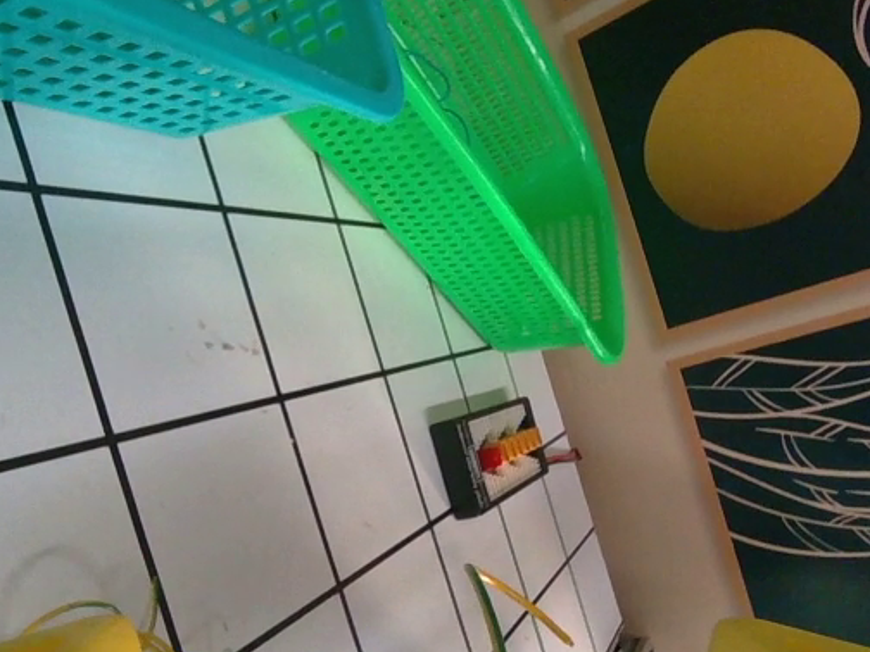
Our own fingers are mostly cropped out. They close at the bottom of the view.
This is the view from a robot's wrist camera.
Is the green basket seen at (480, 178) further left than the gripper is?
No.
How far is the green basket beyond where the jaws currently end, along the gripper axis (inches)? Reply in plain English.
13.0 in ahead.
